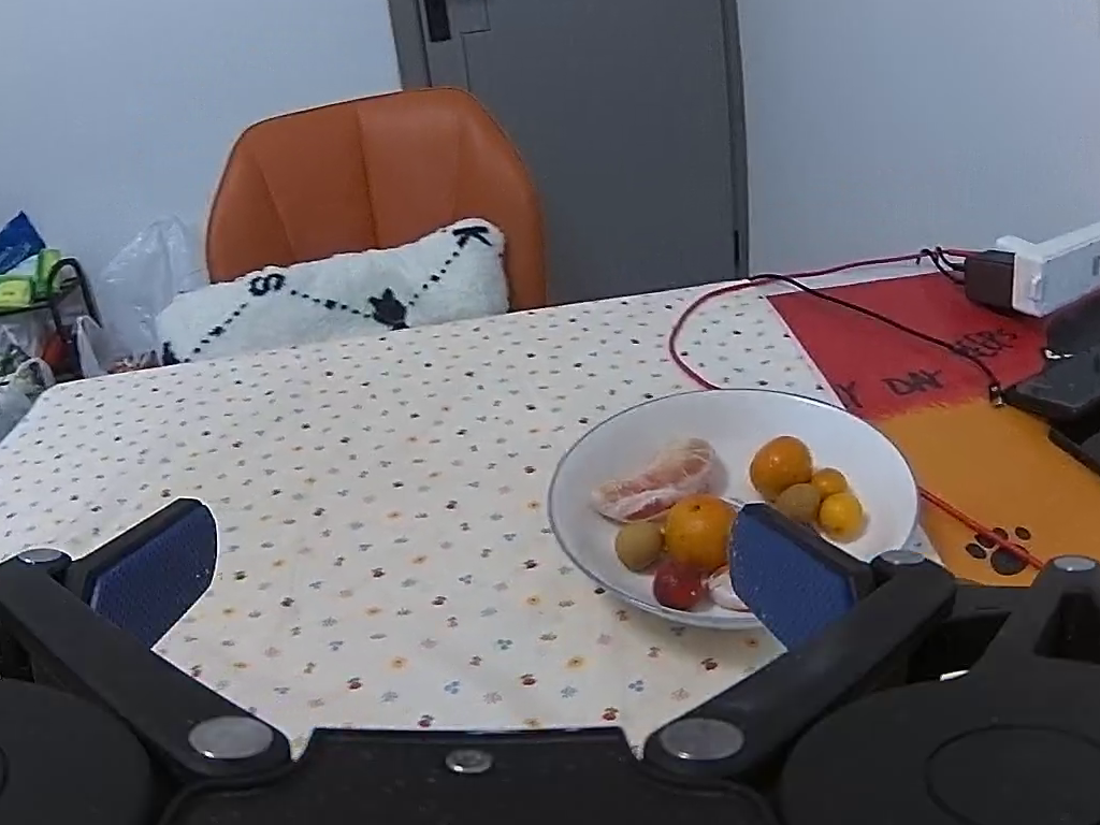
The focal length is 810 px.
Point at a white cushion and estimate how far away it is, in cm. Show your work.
Pixel: (339, 293)
Edges: (155, 321), (504, 263)
Size in pixels = √((504 - 155)² + (321 - 263)²) = 354 px
Actual size ≈ 47.6 cm
Distance = focal length · actual size / size in pixels = 810 · 47.6 / 354 = 108.9 cm
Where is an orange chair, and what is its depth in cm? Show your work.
Pixel: (377, 181)
Edges: (221, 174), (539, 203)
Size in pixels = √((539 - 221)² + (203 - 174)²) = 319 px
Actual size ≈ 45.3 cm
Distance = focal length · actual size / size in pixels = 810 · 45.3 / 319 = 115.0 cm
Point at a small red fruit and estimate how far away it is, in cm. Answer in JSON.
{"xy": [680, 585], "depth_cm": 37.2}
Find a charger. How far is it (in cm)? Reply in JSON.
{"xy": [1065, 263], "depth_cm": 54.3}
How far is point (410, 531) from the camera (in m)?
0.481
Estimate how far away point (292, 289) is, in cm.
103.3
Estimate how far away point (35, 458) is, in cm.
61.8
